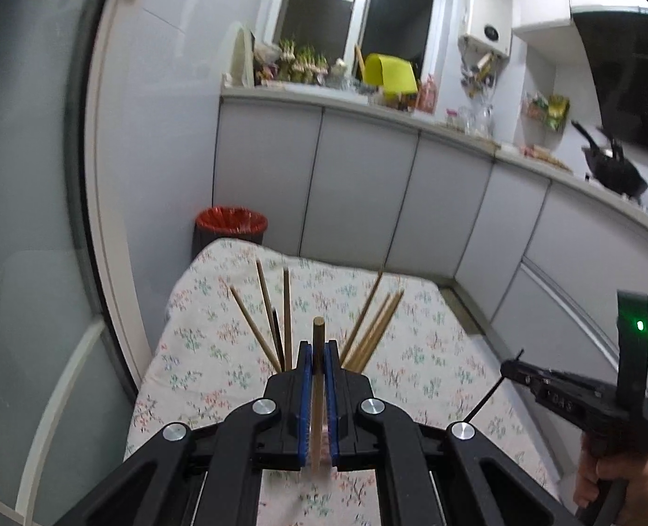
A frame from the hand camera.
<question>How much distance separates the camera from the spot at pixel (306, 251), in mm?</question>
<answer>1264 millimetres</answer>
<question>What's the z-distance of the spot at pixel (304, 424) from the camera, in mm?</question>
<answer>69 millimetres</answer>
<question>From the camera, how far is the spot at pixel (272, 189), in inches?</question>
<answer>44.1 inches</answer>
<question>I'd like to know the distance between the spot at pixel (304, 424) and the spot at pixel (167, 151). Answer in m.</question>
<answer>0.745 metres</answer>
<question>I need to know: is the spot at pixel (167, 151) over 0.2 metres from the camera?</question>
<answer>Yes</answer>
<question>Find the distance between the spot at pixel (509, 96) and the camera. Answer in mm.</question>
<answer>1246 millimetres</answer>
